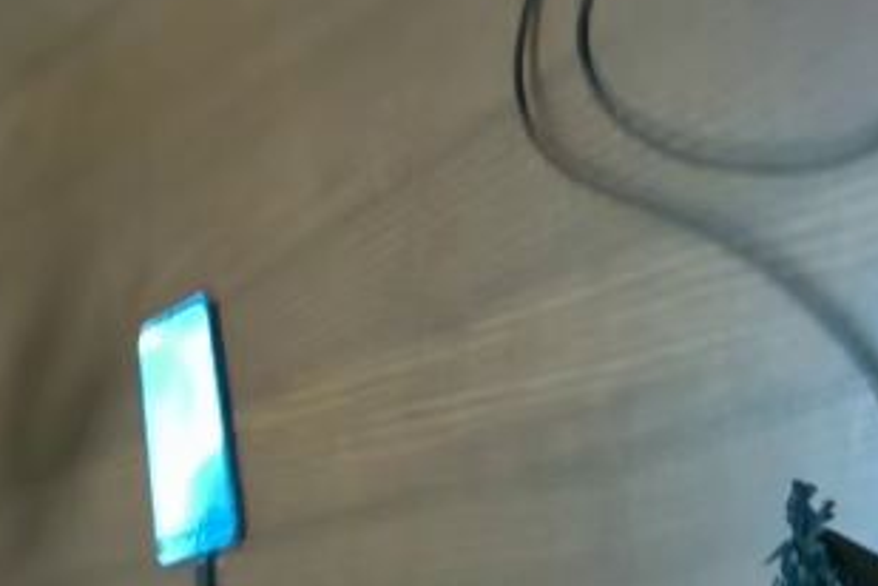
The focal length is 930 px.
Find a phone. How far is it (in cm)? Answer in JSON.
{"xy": [194, 490], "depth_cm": 58.0}
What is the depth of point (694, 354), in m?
0.405
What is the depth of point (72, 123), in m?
0.790
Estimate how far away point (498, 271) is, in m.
0.480
